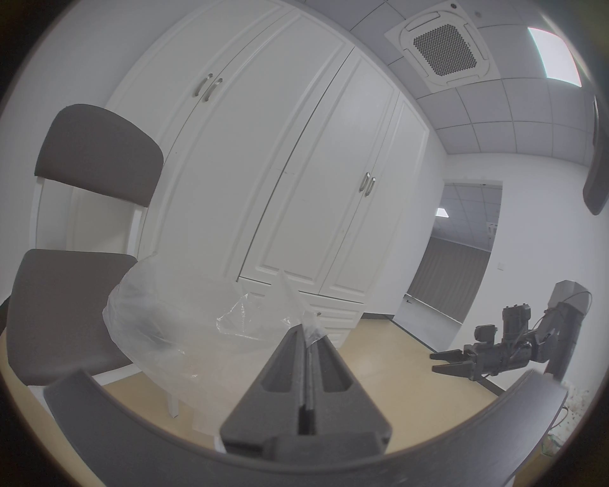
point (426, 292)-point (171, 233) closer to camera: Point (171, 233)
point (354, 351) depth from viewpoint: 115.0 cm
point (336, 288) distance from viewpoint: 84.7 cm
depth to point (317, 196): 67.2 cm
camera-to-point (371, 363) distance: 104.2 cm
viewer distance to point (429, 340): 187.7 cm
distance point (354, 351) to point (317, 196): 121.6 cm
